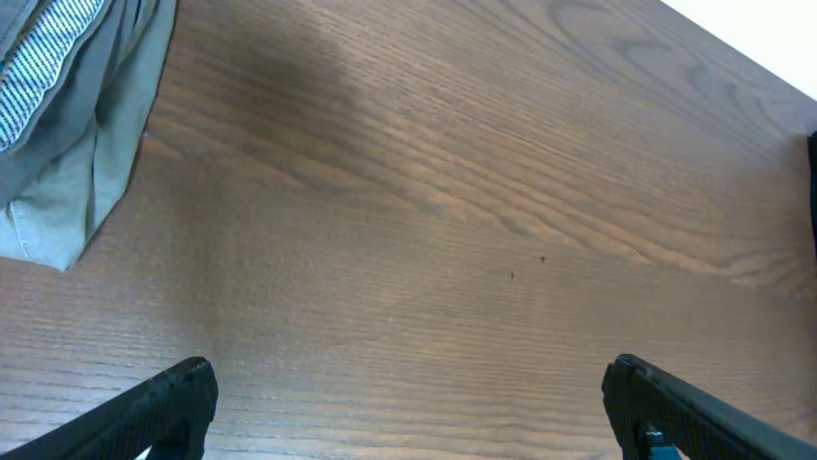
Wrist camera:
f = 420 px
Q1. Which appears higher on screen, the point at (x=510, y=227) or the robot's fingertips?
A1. the point at (x=510, y=227)

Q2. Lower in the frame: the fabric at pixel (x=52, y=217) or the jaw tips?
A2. the jaw tips

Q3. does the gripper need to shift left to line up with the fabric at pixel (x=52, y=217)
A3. yes

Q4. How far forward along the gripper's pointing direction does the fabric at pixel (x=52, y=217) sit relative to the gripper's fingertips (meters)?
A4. 0.107

